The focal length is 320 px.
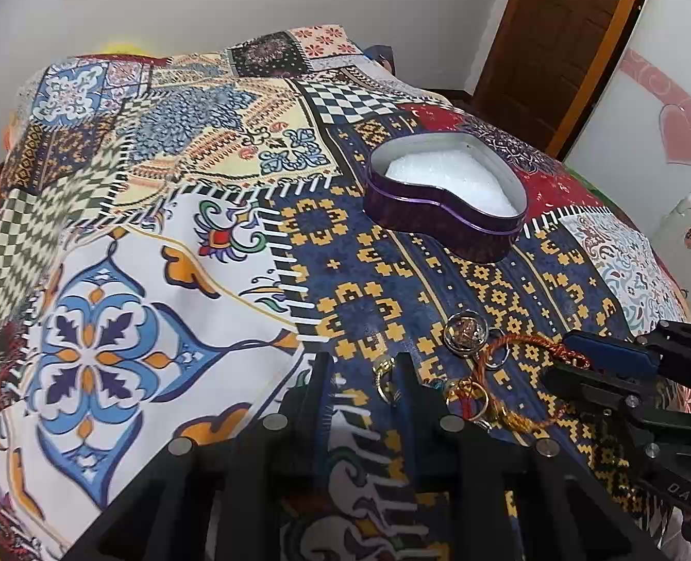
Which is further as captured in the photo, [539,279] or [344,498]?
[539,279]

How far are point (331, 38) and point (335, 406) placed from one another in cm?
74.0

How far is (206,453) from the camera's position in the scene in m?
0.07

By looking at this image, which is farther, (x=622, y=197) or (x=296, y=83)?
(x=622, y=197)

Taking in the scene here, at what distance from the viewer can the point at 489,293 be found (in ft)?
0.52

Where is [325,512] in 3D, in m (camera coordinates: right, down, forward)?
(-0.007, 0.067, 0.074)

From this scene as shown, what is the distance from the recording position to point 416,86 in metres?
1.68

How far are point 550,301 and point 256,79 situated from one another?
346 mm

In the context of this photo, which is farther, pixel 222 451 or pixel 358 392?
pixel 358 392

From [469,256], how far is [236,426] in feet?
0.48

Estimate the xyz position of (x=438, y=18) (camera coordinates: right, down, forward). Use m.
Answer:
(0.492, -1.473, 1.263)

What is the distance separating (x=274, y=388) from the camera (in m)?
0.11

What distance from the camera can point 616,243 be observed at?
0.592ft

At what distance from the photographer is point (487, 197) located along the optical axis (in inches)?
6.89

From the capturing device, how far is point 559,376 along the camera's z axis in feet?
0.39

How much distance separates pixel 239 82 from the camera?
276mm

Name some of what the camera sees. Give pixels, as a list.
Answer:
- small gold ring (382, 369)

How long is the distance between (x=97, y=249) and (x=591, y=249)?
1.029ft
